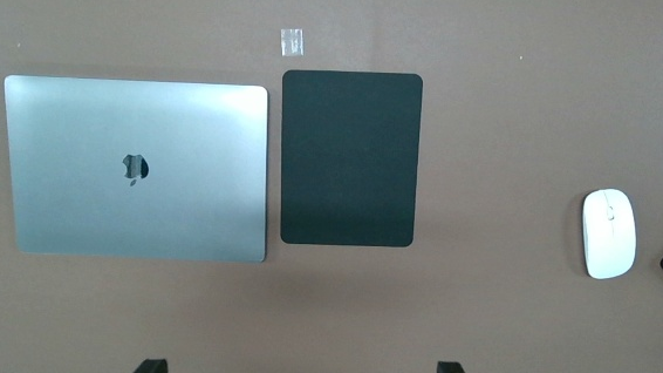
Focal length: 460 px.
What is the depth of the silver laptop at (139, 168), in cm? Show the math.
Real size ≈ 30.5 cm
Edge pixels: (11, 163), (264, 174)
Size in pixels = √((264 - 11)² + (174 - 163)²) = 253 px
Distance = focal length · real size / size in pixels = 460 · 30.5 / 253 = 55.5 cm
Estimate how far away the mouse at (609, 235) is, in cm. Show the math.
Real size ≈ 11.0 cm
Edge pixels: (607, 189), (611, 277)
Size in pixels = √((611 - 607)² + (277 - 189)²) = 88 px
Distance = focal length · real size / size in pixels = 460 · 11.0 / 88 = 57.5 cm
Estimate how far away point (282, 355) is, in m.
0.589
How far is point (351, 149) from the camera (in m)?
0.541
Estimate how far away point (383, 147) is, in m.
0.541
